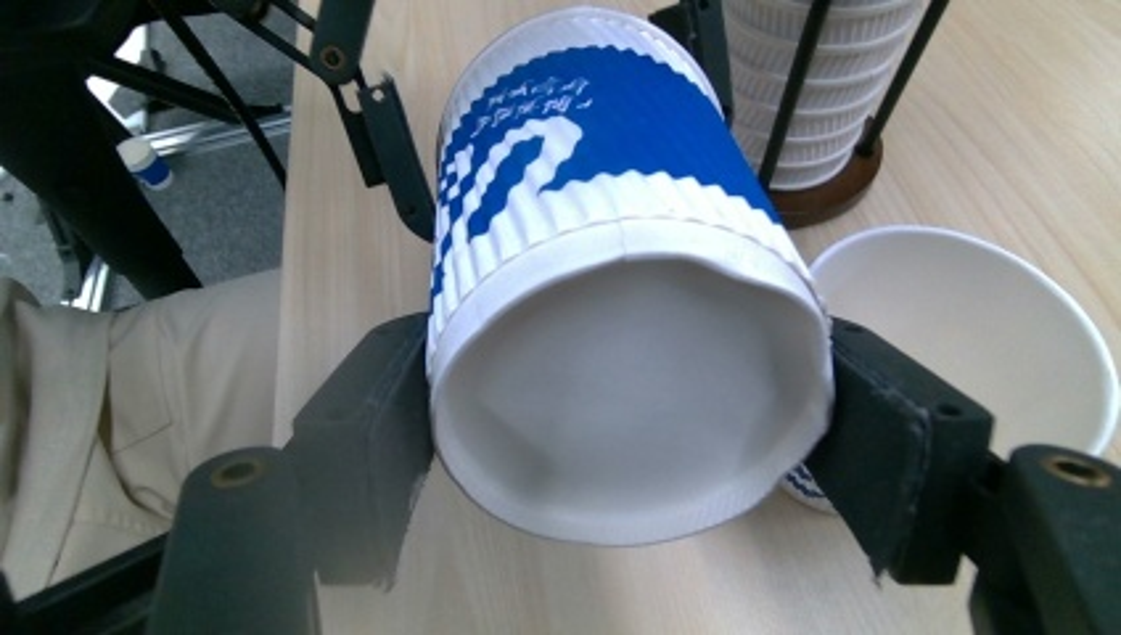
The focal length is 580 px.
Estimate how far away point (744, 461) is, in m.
0.087
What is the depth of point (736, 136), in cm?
26.4
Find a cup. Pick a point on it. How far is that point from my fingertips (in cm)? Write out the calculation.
Where the fingertips would meet: pixel (604, 349), depth ≈ 11.2 cm
Cup: pixel (633, 371), depth ≈ 7.9 cm
Ahead = object depth − fingertip depth = 7.9 − 11.2 = -3.3 cm
Right of the fingertips ≈ 0.1 cm
Down from the fingertips ≈ 0.1 cm
Straight-line distance = √(ahead² + right² + down²) = √((-3.3)² + 0.1² + 0.1²) = 3.3 cm
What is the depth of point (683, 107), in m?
0.086
